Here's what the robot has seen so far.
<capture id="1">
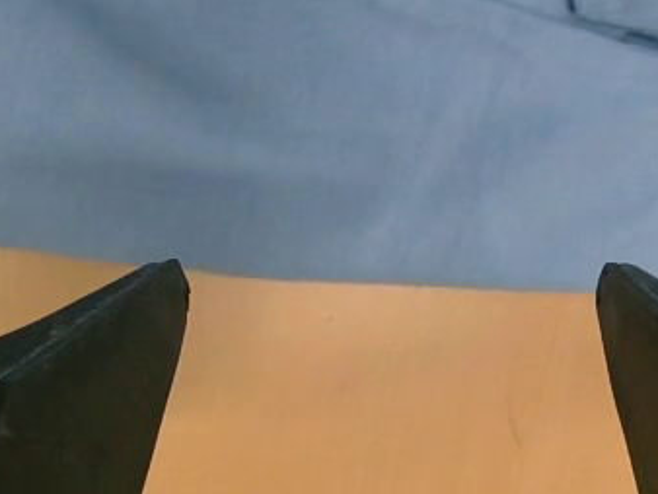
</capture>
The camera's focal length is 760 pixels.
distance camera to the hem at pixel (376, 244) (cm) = 22.5
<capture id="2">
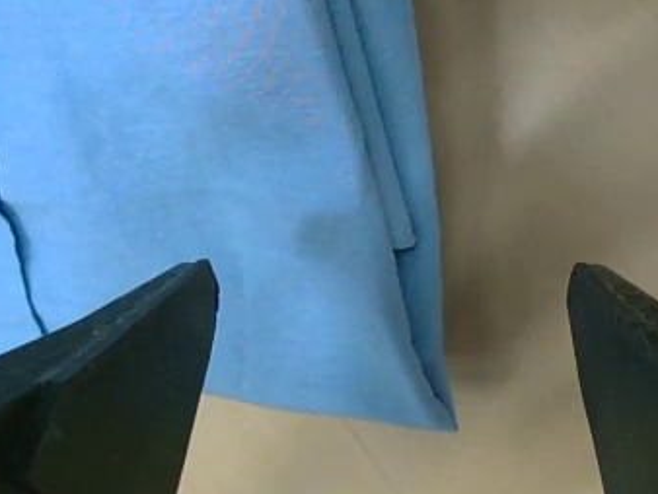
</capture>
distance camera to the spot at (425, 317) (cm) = 19.5
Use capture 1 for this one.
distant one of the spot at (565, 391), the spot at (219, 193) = spot at (565, 391)
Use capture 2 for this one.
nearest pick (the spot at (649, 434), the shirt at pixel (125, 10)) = spot at (649, 434)
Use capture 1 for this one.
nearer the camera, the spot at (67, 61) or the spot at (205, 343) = spot at (67, 61)
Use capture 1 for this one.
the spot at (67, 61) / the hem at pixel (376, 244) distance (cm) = 9.6
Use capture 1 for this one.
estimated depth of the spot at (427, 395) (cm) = 25.7
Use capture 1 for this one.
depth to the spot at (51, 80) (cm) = 18.2
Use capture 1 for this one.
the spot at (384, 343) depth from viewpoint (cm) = 24.5
